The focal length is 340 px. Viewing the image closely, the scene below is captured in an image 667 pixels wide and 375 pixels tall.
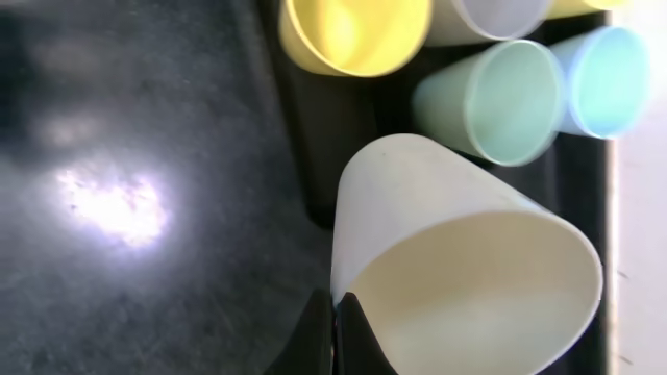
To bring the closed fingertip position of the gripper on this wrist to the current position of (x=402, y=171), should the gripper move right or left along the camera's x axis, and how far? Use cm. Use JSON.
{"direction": "right", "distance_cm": 2.3}

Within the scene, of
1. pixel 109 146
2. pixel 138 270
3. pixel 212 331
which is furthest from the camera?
pixel 212 331

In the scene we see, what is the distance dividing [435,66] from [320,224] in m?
0.156

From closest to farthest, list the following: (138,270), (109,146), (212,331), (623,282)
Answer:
(109,146) < (138,270) < (212,331) < (623,282)

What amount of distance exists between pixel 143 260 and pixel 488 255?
22.3 cm

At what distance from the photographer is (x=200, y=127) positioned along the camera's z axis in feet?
0.756

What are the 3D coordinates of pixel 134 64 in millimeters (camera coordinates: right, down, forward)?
(-123, -79, 212)

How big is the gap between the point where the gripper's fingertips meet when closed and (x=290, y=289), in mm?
190

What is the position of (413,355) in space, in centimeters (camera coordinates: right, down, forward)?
(2.7, 5.5, 11.4)

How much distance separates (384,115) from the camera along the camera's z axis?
0.875ft

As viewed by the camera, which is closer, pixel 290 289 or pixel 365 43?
pixel 365 43

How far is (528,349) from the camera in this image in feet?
0.336

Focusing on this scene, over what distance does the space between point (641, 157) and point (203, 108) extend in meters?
0.349

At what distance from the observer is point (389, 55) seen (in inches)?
7.48

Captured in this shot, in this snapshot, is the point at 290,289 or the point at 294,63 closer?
the point at 294,63

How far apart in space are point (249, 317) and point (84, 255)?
0.124 meters

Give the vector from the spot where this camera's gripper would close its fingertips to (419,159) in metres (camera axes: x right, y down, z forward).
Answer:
(0.030, -0.041, 0.018)

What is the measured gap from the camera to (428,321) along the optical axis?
0.398 feet

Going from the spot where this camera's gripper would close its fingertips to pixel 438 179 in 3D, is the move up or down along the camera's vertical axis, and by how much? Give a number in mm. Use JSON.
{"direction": "up", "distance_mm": 34}

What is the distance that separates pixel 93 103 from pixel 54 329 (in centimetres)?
15.5

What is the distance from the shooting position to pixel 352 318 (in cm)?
8.0

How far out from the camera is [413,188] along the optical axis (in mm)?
97

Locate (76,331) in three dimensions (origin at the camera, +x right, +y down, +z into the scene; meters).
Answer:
(-0.176, 0.097, 0.234)

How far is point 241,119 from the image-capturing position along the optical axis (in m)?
0.238

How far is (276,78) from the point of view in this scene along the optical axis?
24.0 centimetres

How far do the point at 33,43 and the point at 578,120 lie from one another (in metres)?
0.338

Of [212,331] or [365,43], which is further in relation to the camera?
[212,331]
